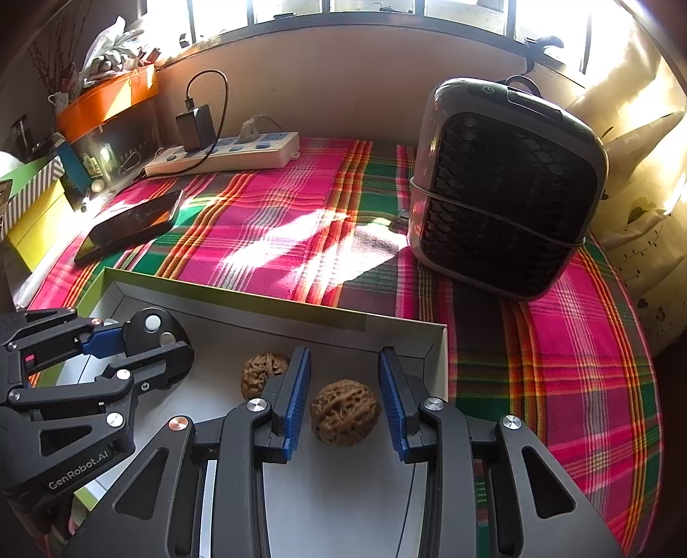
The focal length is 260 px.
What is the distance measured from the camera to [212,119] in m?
0.399

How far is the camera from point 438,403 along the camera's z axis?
0.257 ft

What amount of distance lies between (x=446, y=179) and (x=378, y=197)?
0.424ft

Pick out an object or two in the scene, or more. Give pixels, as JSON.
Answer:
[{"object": "window", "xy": [378, 6]}]

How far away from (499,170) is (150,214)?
1.038 ft

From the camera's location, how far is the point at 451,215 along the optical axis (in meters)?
0.137

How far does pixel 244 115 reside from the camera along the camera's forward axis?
15.30 inches

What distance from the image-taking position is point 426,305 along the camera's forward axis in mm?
165

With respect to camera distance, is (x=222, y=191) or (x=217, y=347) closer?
(x=217, y=347)

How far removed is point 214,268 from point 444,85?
19.9cm

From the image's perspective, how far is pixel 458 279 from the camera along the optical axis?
16.9 centimetres

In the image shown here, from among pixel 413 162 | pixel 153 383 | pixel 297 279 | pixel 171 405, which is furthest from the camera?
pixel 413 162

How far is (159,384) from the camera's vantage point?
10.2cm

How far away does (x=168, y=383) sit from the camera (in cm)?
12.7

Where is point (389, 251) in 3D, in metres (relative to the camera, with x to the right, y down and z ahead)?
(0.036, -0.027, 0.196)

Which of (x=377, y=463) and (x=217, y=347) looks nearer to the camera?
(x=377, y=463)

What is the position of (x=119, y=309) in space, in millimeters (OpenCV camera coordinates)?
(-183, 18, 160)

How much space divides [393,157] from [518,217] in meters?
0.244
